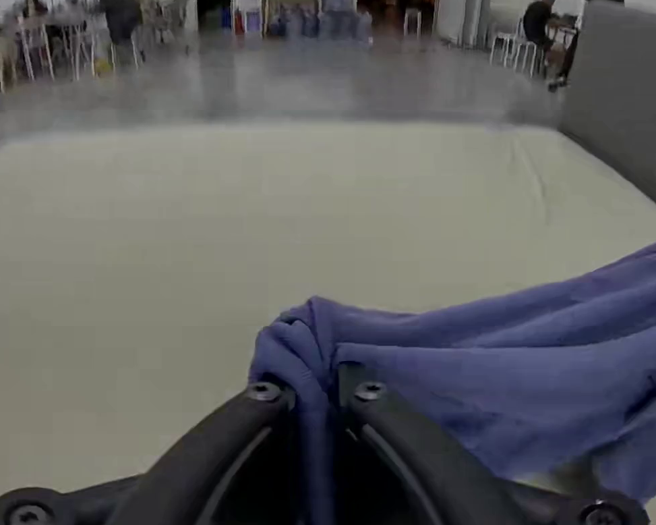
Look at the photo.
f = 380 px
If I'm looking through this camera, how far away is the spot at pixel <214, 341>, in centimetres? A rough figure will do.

48 cm

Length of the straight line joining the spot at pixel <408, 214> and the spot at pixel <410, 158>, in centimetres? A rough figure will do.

25 cm

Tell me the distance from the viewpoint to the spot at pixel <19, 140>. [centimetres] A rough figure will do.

95 cm

